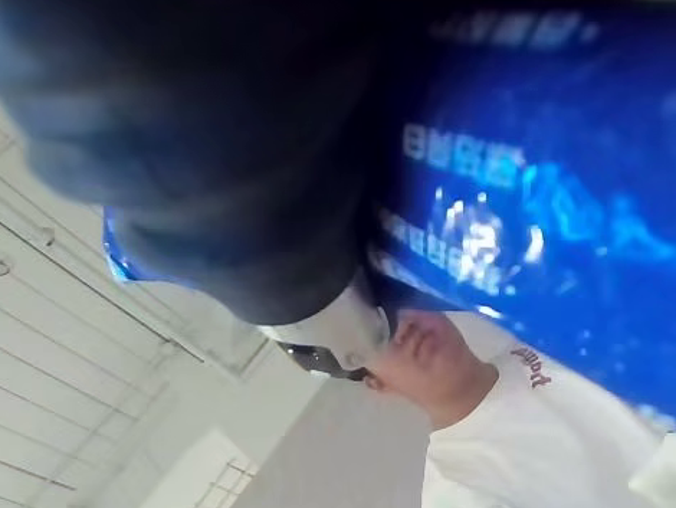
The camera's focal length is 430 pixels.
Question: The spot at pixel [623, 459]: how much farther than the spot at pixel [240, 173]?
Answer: Roughly 438 mm.

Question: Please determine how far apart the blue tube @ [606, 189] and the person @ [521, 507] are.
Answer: Roughly 607 mm.

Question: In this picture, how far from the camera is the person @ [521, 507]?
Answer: Roughly 516 mm.

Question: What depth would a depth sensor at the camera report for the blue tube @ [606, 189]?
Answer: Roughly 50 mm.

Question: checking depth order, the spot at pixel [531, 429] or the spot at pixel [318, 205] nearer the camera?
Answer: The spot at pixel [318, 205].

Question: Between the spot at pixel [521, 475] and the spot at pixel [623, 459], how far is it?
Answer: Roughly 126 mm.

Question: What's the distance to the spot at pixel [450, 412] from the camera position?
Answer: Roughly 626 mm.

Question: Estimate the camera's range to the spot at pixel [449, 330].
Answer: Roughly 611 mm.

